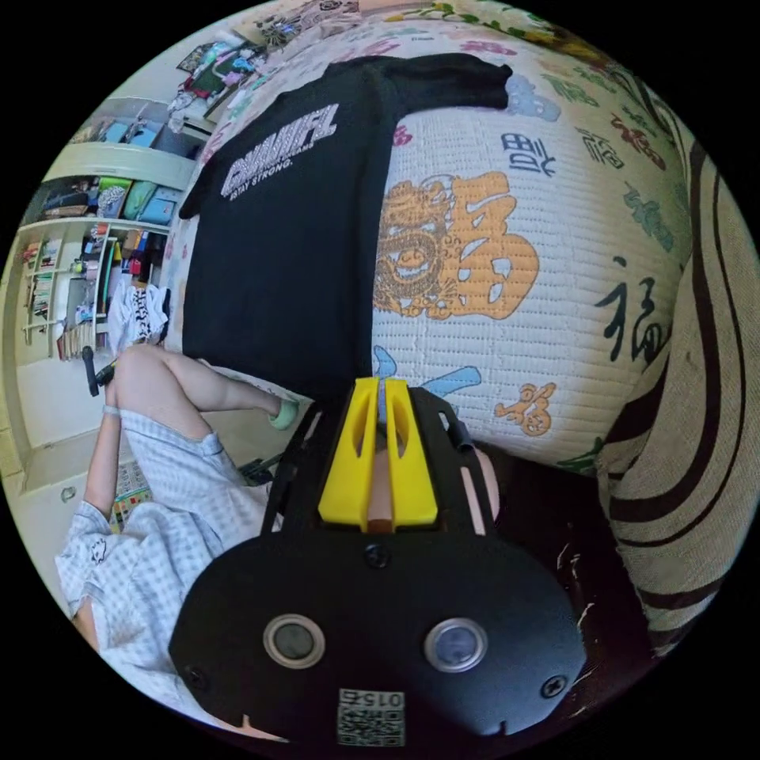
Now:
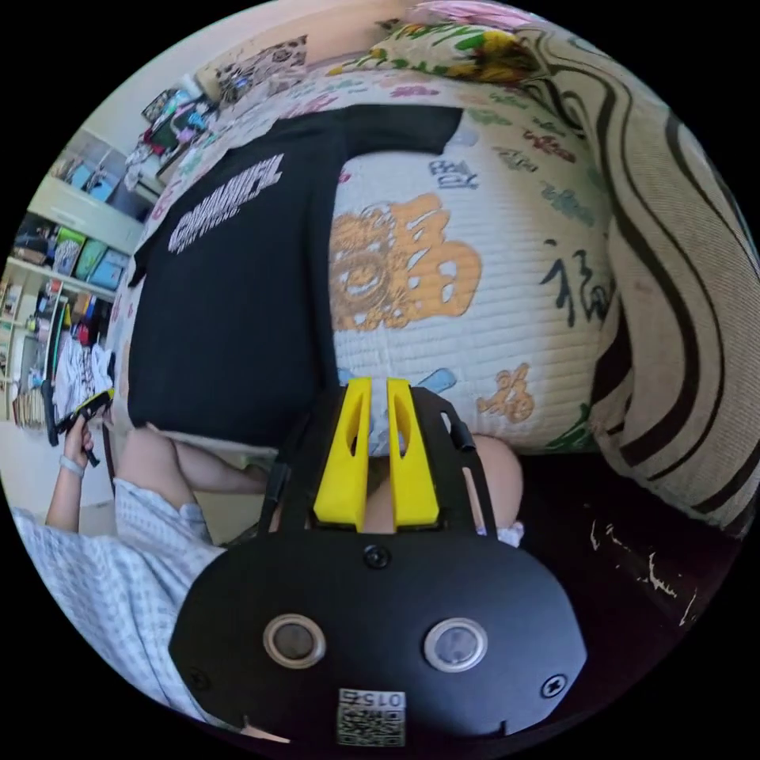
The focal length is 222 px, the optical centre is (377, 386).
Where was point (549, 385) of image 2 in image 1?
[571, 411]
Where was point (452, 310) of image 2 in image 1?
[496, 312]
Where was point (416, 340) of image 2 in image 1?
[454, 335]
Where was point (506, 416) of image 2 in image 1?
[521, 426]
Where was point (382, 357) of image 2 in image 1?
[418, 344]
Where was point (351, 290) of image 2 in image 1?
[400, 271]
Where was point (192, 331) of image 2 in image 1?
[245, 284]
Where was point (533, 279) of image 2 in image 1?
[588, 298]
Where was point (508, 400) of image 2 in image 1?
[527, 413]
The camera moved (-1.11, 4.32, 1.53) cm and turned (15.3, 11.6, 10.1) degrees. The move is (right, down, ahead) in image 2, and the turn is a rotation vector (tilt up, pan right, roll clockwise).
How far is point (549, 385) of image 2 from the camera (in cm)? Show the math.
In image 1: (571, 411)
Lens distortion: too large to triangulate
Depth by eye ~ 18.1 cm
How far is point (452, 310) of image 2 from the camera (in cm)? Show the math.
In image 1: (496, 312)
Lens distortion: too large to triangulate
Depth by eye ~ 20.1 cm
